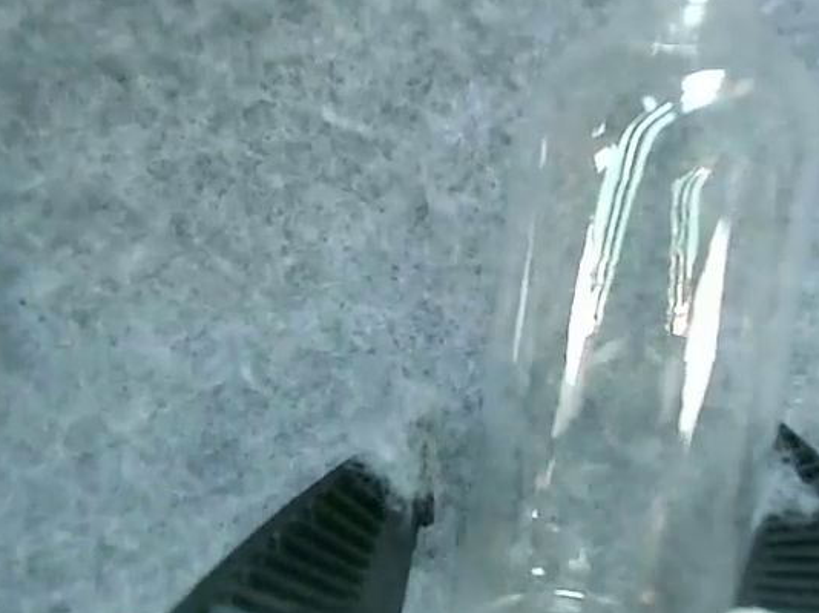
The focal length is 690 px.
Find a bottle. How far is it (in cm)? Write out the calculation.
Position in the image: (670, 144)
Edge pixels: (498, 320), (786, 365)
Size in the image = sqrt((786 - 498)^2 + (365 - 320)^2) = 291 px
Actual size ≈ 5.0 cm
Depth = focal length * actual size / size in the image = 690 * 5.0 / 291 = 11.9 cm
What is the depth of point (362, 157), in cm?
11.5
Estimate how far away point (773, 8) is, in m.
0.113
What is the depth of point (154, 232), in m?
0.117
